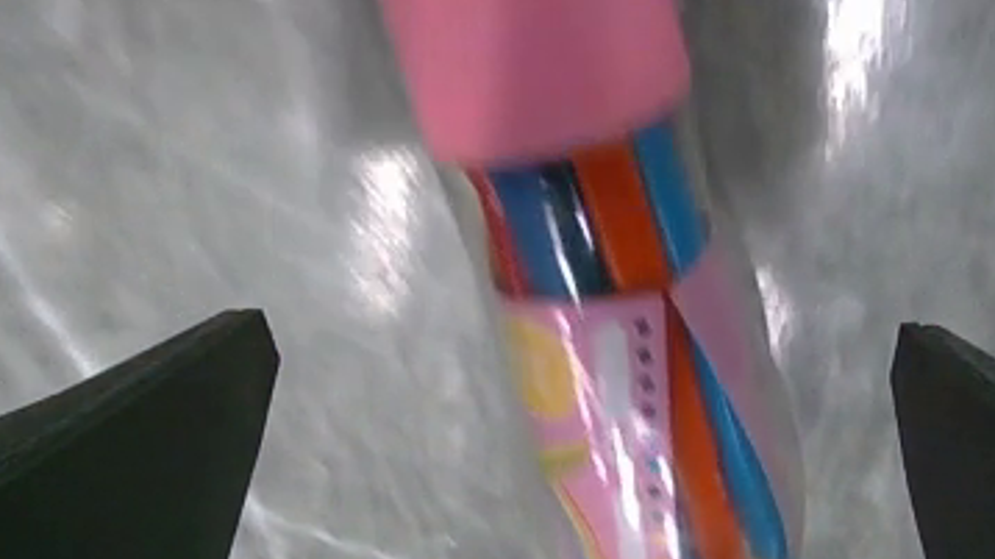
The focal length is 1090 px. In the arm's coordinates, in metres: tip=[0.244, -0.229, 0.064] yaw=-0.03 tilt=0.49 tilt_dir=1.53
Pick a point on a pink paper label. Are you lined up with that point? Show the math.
Pink paper label: at (593, 374)
Spot straight below the gripper: (585, 289)
Offset right in the picture ≈ 0.001 m
Offset up in the picture ≈ -0.014 m
Picture right, in the arm's axes = (cos(yaw), sin(yaw)) = (cos(-0.03), sin(-0.03)) = (1.000, -0.030)
Picture up, in the arm's axes = (-sin(yaw), cos(yaw)) = (0.030, 1.000)
Move = offset right × picture right + offset up × picture up = 0.001 × (1.000, -0.030) + (-0.014) × (0.030, 1.000) = (0.001, -0.014) m
Goal = tip + move = (0.244, -0.229) + (0.001, -0.014) = (0.245, -0.243) m
Distance to move = √(0.001² + (-0.014)²) = 0.014 m
Lined up (within 0.02 m)? 0.014 < 0.02, so yes
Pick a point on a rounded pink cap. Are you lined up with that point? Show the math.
Rounded pink cap: at (537, 40)
Spot straight below the gripper: (585, 289)
Offset right in the picture ≈ -0.006 m
Offset up in the picture ≈ 0.039 m
Picture right, in the arm's axes = (cos(yaw), sin(yaw)) = (cos(-0.03), sin(-0.03)) = (1.000, -0.030)
Picture up, in the arm's axes = (-sin(yaw), cos(yaw)) = (0.030, 1.000)
Move = offset right × picture right + offset up × picture up = -0.006 × (1.000, -0.030) + 0.039 × (0.030, 1.000) = (-0.005, 0.039) m
Goal = tip + move = (0.244, -0.229) + (-0.005, 0.039) = (0.239, -0.190) m
Distance to move = √((-0.005)² + 0.039²) = 0.039 m
Lined up (within 0.02 m)? 0.039 ≥ 0.02, so no
